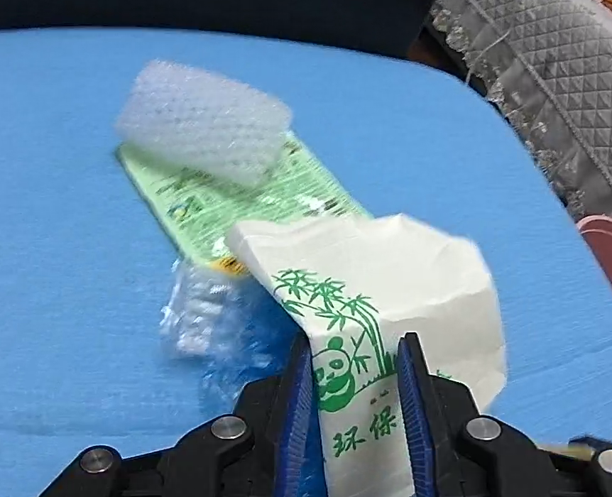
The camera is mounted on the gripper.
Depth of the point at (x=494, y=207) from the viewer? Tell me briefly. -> The point at (x=494, y=207) has a depth from the camera of 28.0 cm.
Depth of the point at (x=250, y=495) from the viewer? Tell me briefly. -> The point at (x=250, y=495) has a depth from the camera of 6.6 cm.
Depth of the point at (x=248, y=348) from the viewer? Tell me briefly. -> The point at (x=248, y=348) has a depth from the camera of 15.8 cm.
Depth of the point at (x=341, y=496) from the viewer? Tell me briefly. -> The point at (x=341, y=496) has a depth from the camera of 12.5 cm.
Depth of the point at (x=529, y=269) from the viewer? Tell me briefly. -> The point at (x=529, y=269) has a depth from the camera of 25.2 cm.
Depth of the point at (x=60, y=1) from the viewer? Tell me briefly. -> The point at (x=60, y=1) has a depth from the camera of 26.4 cm.
